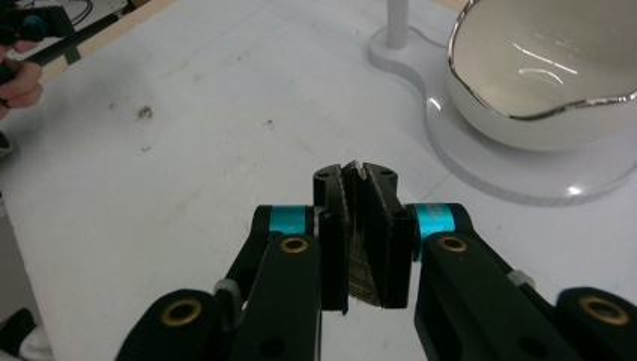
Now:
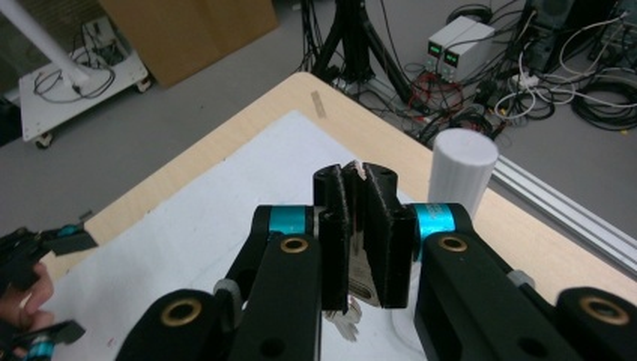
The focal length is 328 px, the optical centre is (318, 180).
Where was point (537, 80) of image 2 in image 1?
out of view
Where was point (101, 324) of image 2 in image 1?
[100, 97]
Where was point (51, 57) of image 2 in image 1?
out of view
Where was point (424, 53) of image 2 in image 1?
out of view
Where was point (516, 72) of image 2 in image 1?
out of view
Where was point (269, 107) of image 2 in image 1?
out of view
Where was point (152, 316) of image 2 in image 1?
on the gripper
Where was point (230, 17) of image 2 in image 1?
out of view
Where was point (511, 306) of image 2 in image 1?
on the gripper
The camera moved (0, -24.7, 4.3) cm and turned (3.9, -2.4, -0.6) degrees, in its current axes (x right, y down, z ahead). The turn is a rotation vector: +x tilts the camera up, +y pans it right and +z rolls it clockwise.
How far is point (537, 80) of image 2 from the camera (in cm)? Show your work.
Same point in image 1: out of view, so can't triangulate
Depth ≈ 127.4 cm
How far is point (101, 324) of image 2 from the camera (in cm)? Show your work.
Same point in image 1: (100, 97)
Lens distortion: small
Without the rotation = (100, 97) rotated by (-3.9, 2.4, 0.6) degrees = (123, 120)
Disparity in y = 120 - 324 = -204 px
Pixels from centre = 120 - 180 = -60 px
Depth = (focal length * move down - pixels from centre * move ahead) / disparity = (328 * (-24.7) - (-60) * 4.3) / (-204) = (-8101.6 - (-258)) / (-204) = -7843.6 / (-204) = 38.4 cm
